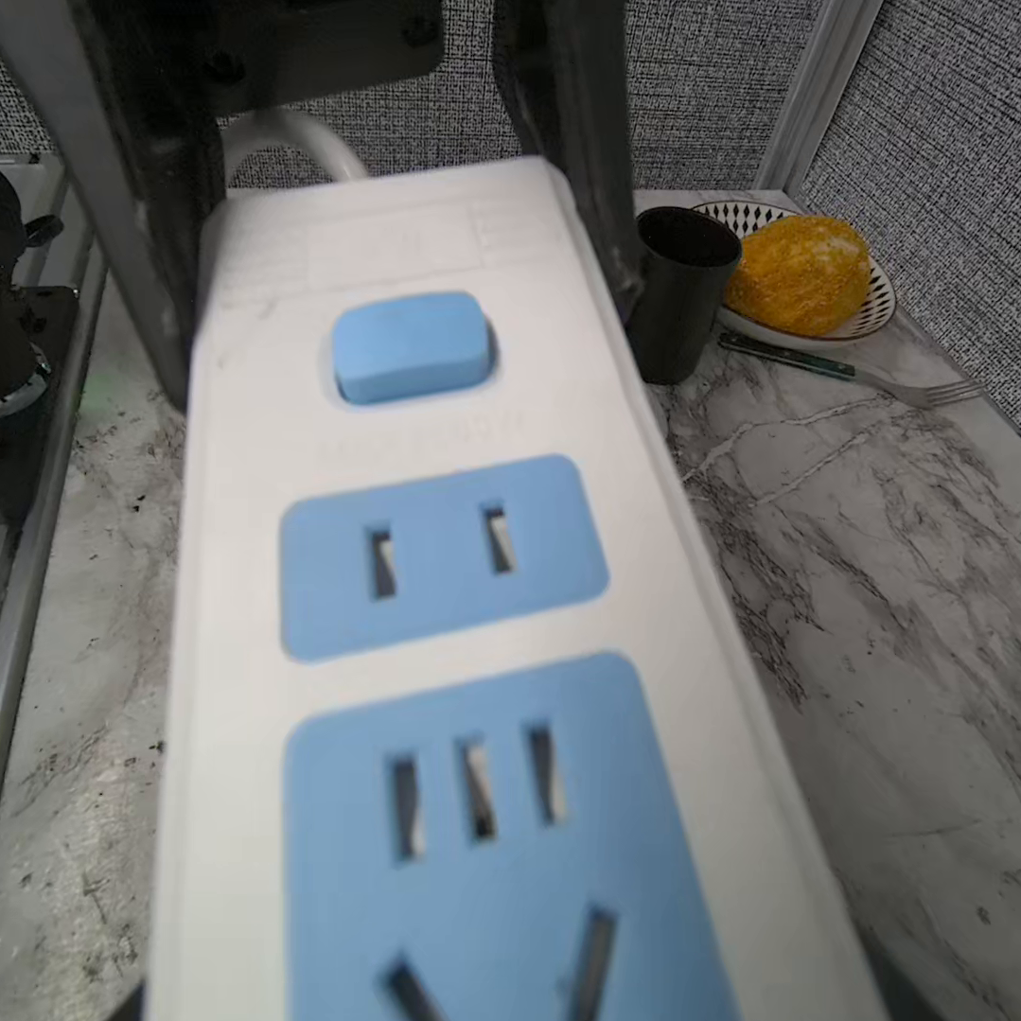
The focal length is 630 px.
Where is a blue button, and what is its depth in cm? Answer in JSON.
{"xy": [413, 345], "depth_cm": 8.5}
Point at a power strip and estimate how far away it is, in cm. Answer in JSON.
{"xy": [451, 444], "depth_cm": 8.2}
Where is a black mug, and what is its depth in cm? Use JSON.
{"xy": [692, 247], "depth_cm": 51.0}
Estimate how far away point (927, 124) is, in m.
0.626
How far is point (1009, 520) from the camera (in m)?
0.488
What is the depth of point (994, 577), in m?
0.450
